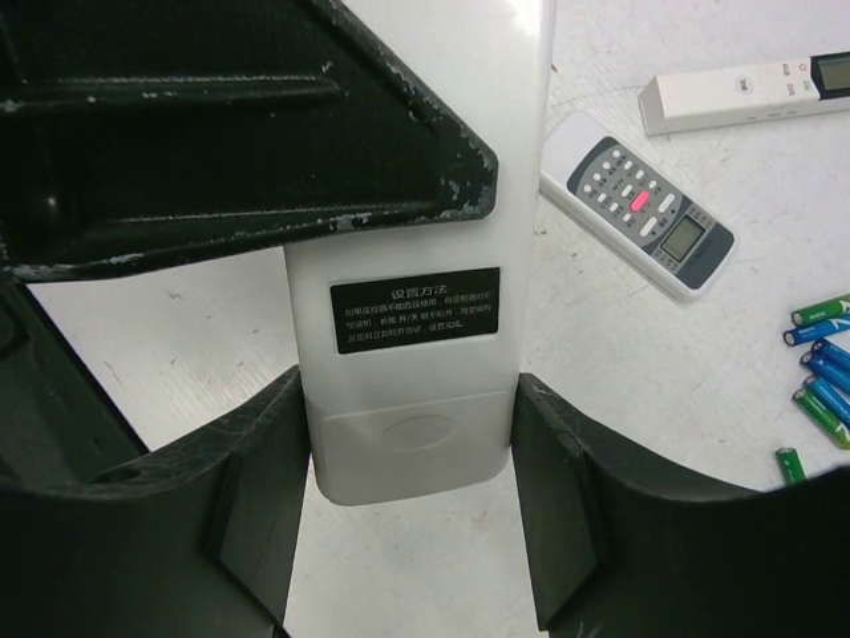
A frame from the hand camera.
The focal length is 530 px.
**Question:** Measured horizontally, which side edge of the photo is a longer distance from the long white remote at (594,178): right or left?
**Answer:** left

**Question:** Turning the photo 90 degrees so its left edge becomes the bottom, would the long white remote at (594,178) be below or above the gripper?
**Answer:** above

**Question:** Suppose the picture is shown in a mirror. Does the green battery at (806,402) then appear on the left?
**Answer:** yes

